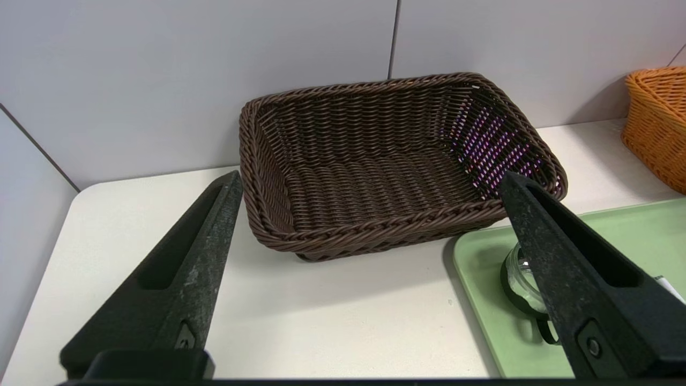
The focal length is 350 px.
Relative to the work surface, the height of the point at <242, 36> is 17.1 centimeters.
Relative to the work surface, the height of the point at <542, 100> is 5.0 centimeters.
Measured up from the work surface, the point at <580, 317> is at 25.9 centimeters.
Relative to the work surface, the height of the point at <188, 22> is 18.8 centimeters.
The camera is 33.8 centimeters above the work surface.
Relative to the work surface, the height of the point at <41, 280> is 0.0 centimeters.
